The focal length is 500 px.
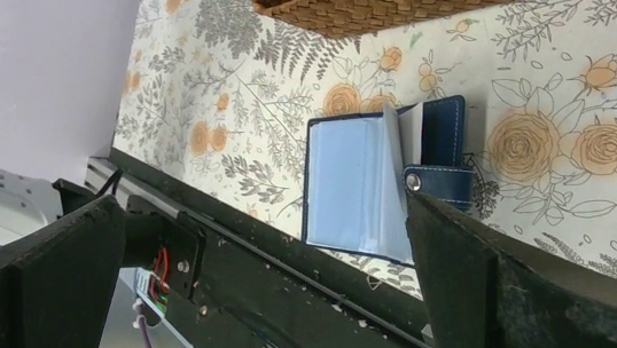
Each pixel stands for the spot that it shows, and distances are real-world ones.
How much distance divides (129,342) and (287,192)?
35.4 cm

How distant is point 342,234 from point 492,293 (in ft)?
0.895

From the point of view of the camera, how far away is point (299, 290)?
0.412 meters

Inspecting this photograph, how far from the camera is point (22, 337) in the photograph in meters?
0.086

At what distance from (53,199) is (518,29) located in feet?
1.405

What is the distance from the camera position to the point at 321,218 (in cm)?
38.8

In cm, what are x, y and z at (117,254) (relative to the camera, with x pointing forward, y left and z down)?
(13.9, 5.5, 2.3)

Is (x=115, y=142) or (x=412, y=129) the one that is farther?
(x=115, y=142)

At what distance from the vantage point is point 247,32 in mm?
502

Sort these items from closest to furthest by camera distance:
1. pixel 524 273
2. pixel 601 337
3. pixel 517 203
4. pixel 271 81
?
pixel 601 337
pixel 524 273
pixel 517 203
pixel 271 81

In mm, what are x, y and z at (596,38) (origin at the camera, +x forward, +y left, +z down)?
(266, -150, -71)

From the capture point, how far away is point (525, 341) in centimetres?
8.7

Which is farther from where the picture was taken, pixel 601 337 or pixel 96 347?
pixel 96 347

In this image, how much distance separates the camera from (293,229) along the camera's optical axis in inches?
16.76

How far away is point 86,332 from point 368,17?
0.280 metres

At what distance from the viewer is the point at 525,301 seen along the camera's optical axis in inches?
3.39

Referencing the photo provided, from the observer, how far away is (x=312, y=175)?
401 millimetres

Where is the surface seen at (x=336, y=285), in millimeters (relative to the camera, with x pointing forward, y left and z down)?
(389, -21, 85)

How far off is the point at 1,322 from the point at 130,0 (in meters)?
0.820

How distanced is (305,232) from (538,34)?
0.220 meters

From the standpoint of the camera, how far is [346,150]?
0.372 m

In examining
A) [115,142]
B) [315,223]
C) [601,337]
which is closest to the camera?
[601,337]

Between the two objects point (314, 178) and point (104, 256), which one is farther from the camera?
point (314, 178)
